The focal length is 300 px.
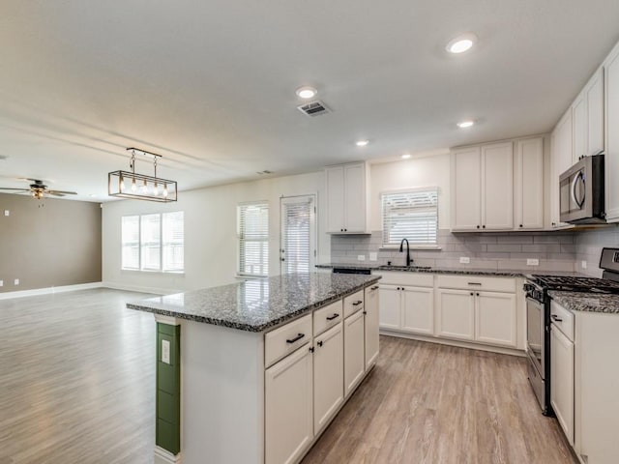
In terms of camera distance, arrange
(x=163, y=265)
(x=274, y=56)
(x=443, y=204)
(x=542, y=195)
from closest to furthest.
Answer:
1. (x=274, y=56)
2. (x=542, y=195)
3. (x=443, y=204)
4. (x=163, y=265)

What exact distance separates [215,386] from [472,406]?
6.88 feet

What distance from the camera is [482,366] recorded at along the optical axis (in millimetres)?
3205

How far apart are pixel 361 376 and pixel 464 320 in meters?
1.75

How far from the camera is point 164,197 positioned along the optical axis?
4156mm

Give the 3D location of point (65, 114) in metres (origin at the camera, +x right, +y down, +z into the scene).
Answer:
(-2.33, -1.12, 2.86)

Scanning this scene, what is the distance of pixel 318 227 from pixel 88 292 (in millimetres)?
6916

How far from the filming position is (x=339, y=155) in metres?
4.36

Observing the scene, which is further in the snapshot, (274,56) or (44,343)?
(44,343)

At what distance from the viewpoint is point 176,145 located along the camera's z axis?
150 inches

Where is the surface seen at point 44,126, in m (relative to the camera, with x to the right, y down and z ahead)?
(-2.77, -1.11, 3.14)

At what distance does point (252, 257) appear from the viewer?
20.5ft

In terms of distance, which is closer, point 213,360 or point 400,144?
point 213,360

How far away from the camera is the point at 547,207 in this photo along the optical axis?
11.6ft

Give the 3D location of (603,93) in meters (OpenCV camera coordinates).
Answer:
(2.06, -0.97, 2.10)

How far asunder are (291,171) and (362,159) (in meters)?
1.39

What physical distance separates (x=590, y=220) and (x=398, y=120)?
1.83 metres

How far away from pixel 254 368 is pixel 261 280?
1588 mm

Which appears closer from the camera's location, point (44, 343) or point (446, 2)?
point (446, 2)

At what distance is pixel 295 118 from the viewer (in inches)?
120

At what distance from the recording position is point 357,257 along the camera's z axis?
197 inches

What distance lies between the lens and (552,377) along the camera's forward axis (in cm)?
219

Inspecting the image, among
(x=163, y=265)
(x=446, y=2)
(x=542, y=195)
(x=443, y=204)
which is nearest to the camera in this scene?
(x=446, y=2)
